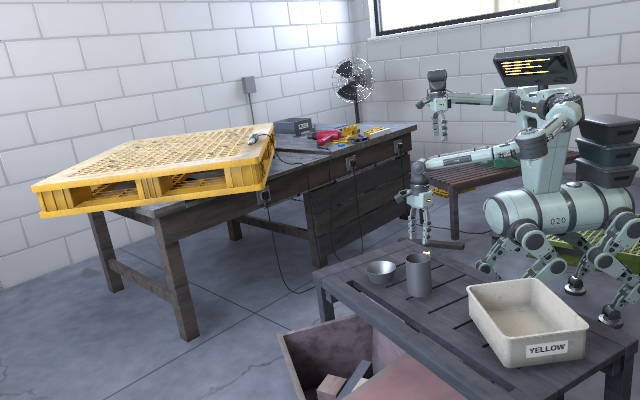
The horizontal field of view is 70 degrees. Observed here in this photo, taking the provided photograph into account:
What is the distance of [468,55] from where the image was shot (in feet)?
14.41

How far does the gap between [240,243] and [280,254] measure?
0.43 metres

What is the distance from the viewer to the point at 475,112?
4509 millimetres

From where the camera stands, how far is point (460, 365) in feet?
3.76

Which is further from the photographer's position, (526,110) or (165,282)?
(165,282)

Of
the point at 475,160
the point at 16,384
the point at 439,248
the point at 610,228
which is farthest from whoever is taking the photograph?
the point at 439,248

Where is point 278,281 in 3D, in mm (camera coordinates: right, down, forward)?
(-246, 483, 2722)

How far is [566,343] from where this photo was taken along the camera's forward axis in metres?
1.10

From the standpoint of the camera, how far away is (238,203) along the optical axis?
2.29 m

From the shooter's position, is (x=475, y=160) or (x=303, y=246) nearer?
(x=475, y=160)

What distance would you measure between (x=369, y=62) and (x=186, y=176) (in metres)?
3.36

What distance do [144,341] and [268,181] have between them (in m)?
1.00

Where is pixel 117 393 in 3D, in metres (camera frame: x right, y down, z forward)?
(-0.843, 0.806, 1.914)

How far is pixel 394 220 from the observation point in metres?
3.46

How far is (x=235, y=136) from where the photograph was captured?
2701 millimetres

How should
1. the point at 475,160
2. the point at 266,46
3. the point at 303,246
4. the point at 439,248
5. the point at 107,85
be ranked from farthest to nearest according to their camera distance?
the point at 266,46, the point at 107,85, the point at 303,246, the point at 439,248, the point at 475,160

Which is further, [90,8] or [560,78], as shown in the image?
[90,8]

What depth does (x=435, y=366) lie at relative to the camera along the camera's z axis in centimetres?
117.2

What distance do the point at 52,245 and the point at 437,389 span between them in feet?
9.84

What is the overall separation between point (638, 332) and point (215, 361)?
1783 millimetres

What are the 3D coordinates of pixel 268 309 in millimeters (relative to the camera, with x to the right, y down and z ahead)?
(-271, 577, 2423)

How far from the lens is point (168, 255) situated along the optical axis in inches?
82.08

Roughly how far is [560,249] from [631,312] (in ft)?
2.26
